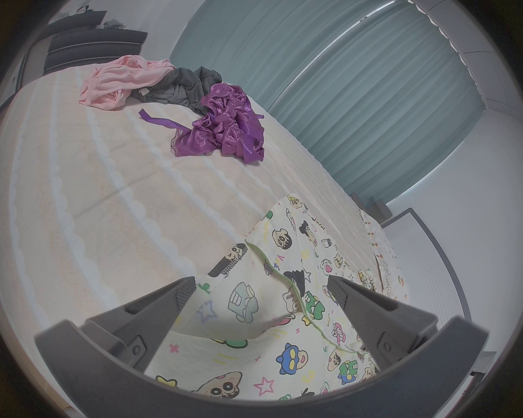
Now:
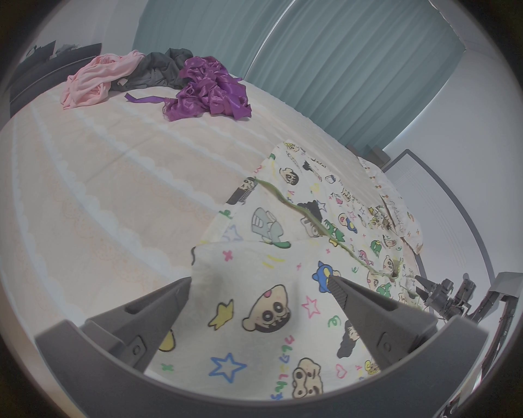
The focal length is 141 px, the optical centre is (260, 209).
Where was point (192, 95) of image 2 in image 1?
[207, 129]
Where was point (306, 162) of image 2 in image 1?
[304, 223]
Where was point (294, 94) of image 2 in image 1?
[312, 135]
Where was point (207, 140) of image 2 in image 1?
[208, 188]
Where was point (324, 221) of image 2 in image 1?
[306, 293]
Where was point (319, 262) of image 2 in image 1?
[287, 344]
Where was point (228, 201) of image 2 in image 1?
[210, 272]
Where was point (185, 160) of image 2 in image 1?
[178, 214]
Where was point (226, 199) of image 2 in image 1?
[208, 270]
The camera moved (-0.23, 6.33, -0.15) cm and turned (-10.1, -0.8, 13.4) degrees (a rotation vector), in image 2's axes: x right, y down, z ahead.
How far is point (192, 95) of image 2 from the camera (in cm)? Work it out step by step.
Match in image 1: (207, 129)
Lens distortion: too large to triangulate
Depth by eye ≈ 23.3 cm
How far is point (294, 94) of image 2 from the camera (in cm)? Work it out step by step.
Match in image 1: (312, 135)
Lens distortion: too large to triangulate
Depth by eye ≈ 107.1 cm
